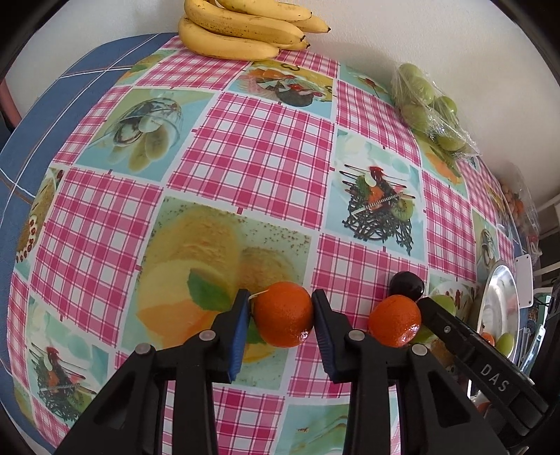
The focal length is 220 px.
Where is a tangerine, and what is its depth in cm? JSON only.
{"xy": [282, 314], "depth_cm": 10.3}
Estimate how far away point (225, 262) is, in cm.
14.0
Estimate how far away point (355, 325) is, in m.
0.147
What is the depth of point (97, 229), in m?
0.123
